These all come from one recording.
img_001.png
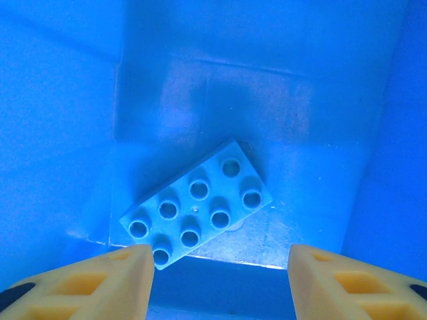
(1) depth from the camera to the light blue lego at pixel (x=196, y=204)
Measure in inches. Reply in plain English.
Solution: That's 4.4 inches.
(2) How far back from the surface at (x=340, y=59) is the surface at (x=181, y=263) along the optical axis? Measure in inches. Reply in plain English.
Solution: 1.0 inches more distance.
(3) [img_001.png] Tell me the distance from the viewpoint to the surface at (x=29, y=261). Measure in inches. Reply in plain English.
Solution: 3.1 inches or so.
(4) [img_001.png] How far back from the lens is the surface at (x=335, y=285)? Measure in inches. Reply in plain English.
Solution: Looks like 2.5 inches.
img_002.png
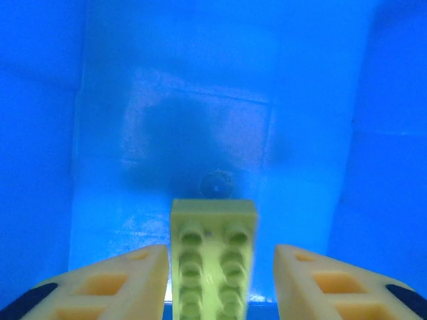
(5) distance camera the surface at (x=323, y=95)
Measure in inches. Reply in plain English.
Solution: Estimated at 4.8 inches.
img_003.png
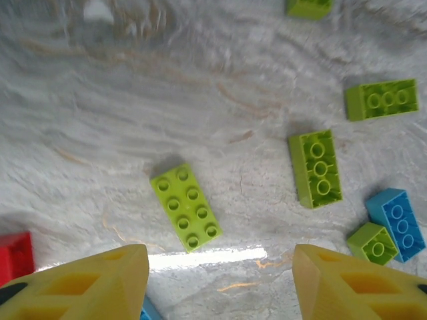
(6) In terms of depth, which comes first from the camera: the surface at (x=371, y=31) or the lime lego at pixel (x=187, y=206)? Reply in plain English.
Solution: The nearer one is the lime lego at pixel (x=187, y=206).
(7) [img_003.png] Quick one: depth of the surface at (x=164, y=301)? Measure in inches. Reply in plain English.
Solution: I'd estimate 8.4 inches.
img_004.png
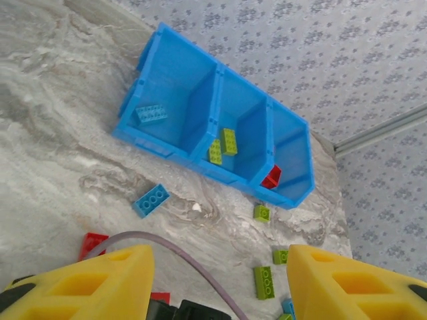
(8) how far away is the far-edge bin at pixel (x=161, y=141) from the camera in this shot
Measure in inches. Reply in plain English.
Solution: The far-edge bin at pixel (x=161, y=141) sits about 18.8 inches away.
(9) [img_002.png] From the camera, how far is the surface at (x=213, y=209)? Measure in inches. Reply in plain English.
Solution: About 4.1 inches.
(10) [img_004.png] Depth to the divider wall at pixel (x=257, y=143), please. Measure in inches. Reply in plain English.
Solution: I'd say 23.8 inches.
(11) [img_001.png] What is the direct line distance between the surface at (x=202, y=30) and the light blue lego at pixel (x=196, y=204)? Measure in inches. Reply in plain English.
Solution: Just about 3.0 inches.
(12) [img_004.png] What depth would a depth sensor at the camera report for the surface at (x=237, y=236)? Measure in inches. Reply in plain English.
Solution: Estimated at 22.6 inches.
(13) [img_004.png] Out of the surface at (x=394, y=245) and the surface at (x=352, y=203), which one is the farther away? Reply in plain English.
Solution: The surface at (x=352, y=203), I'd say.
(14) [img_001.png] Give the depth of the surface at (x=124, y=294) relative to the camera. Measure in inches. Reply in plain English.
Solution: The surface at (x=124, y=294) sits about 2.7 inches away.
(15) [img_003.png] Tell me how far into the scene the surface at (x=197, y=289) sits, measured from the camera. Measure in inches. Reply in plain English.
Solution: The camera is 8.7 inches from the surface at (x=197, y=289).
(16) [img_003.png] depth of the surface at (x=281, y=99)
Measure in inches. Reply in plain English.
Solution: 9.2 inches from the camera.
